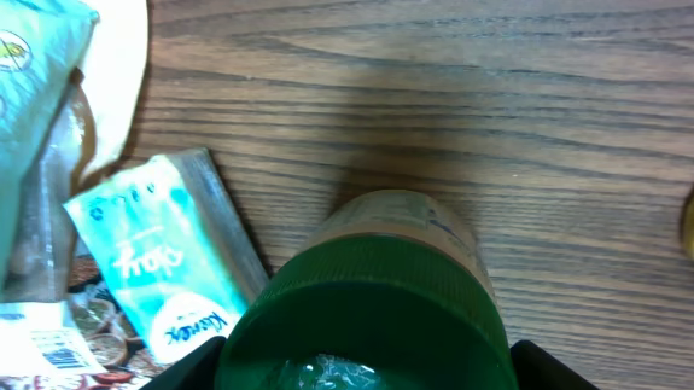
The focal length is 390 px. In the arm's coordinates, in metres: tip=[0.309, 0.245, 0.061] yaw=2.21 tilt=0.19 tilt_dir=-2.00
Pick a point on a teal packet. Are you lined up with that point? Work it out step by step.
Teal packet: at (159, 227)
Going straight down, the gripper lands at: (382, 359)
Gap right in the picture: about -0.085 m
Gap up in the picture: about 0.017 m
Picture right, in the arm's axes = (cos(yaw), sin(yaw)) = (cos(2.21), sin(2.21)) = (-0.597, 0.803)
Picture up, in the arm's axes = (-sin(yaw), cos(yaw)) = (-0.803, -0.597)
Move = gap right * picture right + gap up * picture up = -0.085 * (-0.597, 0.803) + 0.017 * (-0.803, -0.597) = (0.037, -0.078) m
Target = tip + move = (0.309, 0.245) + (0.037, -0.078) = (0.346, 0.167) m
Distance to move = sqrt(0.037^2 + (-0.078)^2) = 0.086 m
Lined up (within 0.02 m)? 0.086 >= 0.02, so no
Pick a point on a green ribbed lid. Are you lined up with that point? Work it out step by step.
Green ribbed lid: at (371, 301)
Going straight down, the gripper lands at: (382, 359)
Gap right in the picture: about -0.001 m
Gap up in the picture: about 0.024 m
Picture right, in the arm's axes = (cos(yaw), sin(yaw)) = (cos(2.21), sin(2.21)) = (-0.597, 0.803)
Picture up, in the arm's axes = (-sin(yaw), cos(yaw)) = (-0.803, -0.597)
Move = gap right * picture right + gap up * picture up = -0.001 * (-0.597, 0.803) + 0.024 * (-0.803, -0.597) = (-0.019, -0.015) m
Target = tip + move = (0.309, 0.245) + (-0.019, -0.015) = (0.290, 0.230) m
Distance to move = sqrt((-0.019)^2 + (-0.015)^2) = 0.024 m
Lined up (within 0.02 m)? 0.024 >= 0.02, so no
